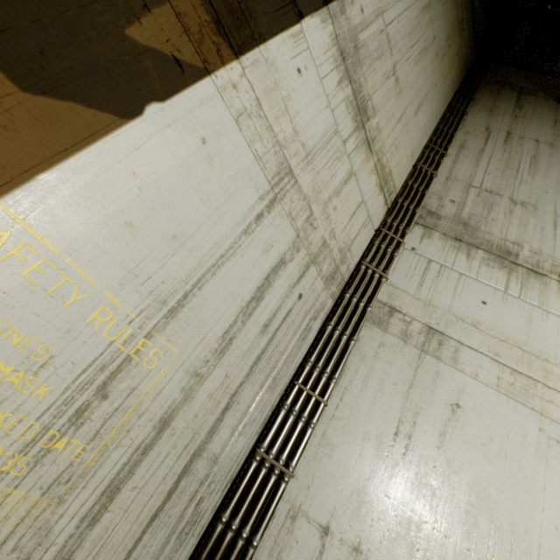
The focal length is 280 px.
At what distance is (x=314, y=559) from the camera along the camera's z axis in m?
1.82

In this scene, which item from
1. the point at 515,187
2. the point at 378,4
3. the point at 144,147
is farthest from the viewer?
the point at 515,187

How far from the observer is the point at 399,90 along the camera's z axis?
3510mm

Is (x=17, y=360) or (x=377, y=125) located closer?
(x=17, y=360)

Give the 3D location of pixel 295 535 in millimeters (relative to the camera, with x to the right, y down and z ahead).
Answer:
(103, 1716, 1884)

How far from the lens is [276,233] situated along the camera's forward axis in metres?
2.14

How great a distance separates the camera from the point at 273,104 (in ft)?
6.65

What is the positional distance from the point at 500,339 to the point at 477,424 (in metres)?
0.88

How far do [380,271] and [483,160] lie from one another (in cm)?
287

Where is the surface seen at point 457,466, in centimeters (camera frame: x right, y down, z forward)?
(134, 141, 212)

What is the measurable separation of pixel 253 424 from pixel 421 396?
56.2 inches

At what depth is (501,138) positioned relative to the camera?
4.50 meters

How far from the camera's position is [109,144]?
1.32 metres

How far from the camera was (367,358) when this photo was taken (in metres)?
2.54

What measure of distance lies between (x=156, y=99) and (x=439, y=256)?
3.08 meters

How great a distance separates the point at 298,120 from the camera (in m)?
2.23

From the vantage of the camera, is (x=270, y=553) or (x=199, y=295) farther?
(x=270, y=553)

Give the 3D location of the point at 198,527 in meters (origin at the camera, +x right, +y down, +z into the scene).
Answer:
(-0.53, 1.60, 1.82)

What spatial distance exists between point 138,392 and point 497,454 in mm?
2638

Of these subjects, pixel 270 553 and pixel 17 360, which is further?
pixel 270 553

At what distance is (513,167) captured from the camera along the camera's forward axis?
13.5 ft

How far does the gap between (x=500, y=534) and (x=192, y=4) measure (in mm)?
3843

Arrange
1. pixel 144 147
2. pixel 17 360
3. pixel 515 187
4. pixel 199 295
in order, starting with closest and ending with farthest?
pixel 17 360 → pixel 144 147 → pixel 199 295 → pixel 515 187
